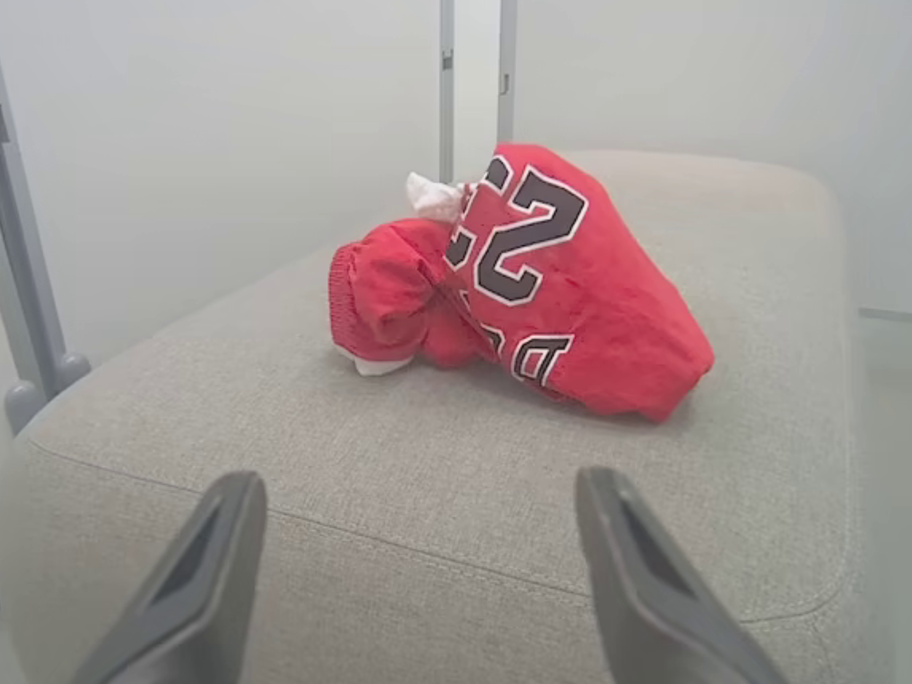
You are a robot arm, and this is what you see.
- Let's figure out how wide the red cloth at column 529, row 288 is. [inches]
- Looks like 4.8 inches.
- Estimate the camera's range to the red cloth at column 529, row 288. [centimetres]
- 43.3 centimetres.
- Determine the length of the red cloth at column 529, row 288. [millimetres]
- It comes to about 183 millimetres.
